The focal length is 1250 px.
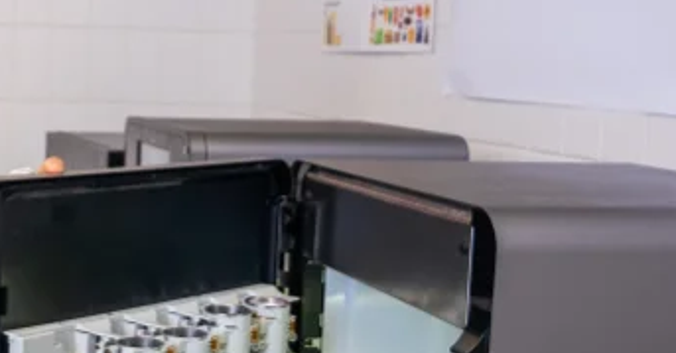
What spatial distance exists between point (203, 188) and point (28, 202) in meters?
0.20

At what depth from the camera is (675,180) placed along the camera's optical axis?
1094 mm

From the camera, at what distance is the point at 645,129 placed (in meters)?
1.41

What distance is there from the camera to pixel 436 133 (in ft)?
5.64

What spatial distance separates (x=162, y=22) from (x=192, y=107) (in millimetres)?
204

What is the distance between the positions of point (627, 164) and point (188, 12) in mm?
1687

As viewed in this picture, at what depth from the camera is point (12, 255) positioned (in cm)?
89

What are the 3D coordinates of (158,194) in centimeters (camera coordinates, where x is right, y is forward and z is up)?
(-15, 104, -1)

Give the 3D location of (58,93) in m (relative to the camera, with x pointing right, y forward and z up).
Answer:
(-0.62, 2.74, 0.19)

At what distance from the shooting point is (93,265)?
3.20ft

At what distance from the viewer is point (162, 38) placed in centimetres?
281

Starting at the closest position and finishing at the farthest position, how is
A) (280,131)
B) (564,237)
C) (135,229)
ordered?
(564,237) < (135,229) < (280,131)

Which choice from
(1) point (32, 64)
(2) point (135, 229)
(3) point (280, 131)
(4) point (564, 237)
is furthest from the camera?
(1) point (32, 64)

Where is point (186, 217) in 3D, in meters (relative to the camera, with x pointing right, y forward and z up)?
(-0.13, 1.06, -0.04)

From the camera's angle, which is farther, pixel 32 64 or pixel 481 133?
pixel 32 64

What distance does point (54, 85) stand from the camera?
2739 millimetres

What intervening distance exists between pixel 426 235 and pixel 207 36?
200 cm

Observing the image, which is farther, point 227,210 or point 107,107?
point 107,107

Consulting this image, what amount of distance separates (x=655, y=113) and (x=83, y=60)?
1647 mm

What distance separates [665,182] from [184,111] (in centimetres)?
188

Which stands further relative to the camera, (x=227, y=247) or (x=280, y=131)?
(x=280, y=131)

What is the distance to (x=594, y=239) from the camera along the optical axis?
84 cm

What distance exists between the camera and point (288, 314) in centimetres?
109
